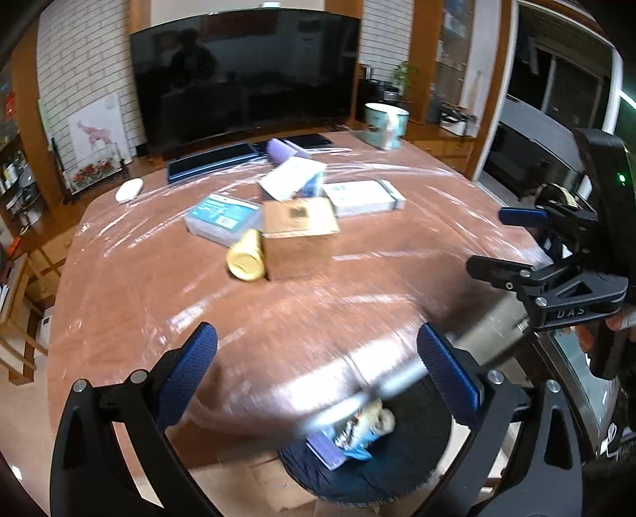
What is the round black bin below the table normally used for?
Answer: It is normally used for holding trash.
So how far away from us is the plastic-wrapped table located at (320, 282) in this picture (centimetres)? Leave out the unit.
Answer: 21.8
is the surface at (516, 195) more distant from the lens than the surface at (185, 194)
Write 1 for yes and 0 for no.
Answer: 1
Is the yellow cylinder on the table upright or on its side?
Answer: The yellow cylinder is lying on its side.
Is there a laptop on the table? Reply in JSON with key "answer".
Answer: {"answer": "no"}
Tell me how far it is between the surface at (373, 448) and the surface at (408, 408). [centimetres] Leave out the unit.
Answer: 12.5
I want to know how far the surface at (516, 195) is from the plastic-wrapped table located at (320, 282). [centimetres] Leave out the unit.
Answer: 317.9
